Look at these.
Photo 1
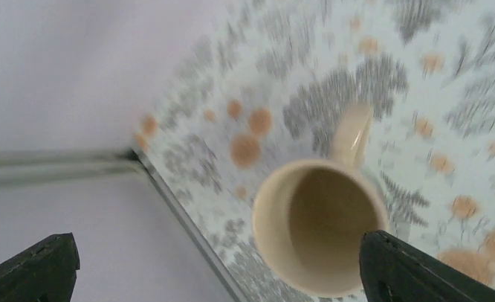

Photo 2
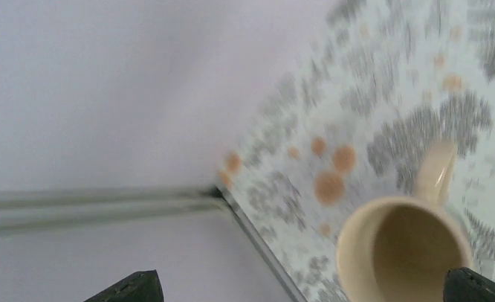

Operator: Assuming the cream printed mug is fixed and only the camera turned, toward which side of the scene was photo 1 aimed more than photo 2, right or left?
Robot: right
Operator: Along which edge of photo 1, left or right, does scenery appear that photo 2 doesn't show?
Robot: right
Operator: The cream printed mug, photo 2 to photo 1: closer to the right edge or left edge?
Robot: left edge
